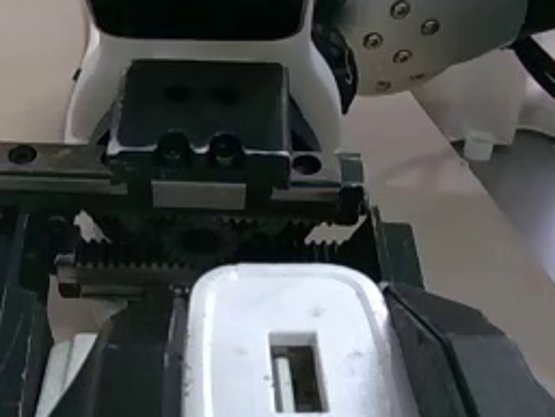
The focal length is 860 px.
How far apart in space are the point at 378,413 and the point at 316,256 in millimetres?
104

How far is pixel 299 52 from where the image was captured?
0.176 m

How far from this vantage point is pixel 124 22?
16.5 centimetres

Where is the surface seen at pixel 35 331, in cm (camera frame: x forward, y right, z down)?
(15.3, -4.4, 2.3)

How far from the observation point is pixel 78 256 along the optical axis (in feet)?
0.600

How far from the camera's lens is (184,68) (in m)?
0.176

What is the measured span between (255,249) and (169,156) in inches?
1.23

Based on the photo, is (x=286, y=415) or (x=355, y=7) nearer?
(x=286, y=415)

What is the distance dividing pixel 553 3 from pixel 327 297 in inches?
7.93

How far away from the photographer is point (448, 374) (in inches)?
3.09

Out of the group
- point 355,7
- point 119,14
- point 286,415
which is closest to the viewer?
point 286,415

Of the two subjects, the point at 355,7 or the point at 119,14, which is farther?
the point at 355,7

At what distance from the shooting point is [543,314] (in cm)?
24.6

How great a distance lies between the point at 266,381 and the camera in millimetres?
83

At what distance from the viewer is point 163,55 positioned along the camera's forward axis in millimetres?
177

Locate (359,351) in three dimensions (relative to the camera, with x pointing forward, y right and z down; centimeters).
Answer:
(8.8, 0.8, 1.5)

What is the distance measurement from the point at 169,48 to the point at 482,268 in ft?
0.440

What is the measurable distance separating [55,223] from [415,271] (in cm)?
7.4

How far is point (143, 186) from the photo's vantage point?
16.8cm

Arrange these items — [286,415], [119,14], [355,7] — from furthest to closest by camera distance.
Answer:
[355,7] → [119,14] → [286,415]

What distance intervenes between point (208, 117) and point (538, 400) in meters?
0.105

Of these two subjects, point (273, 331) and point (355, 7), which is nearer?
point (273, 331)

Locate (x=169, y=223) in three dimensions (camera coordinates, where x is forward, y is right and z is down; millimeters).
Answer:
(177, -23, 3)
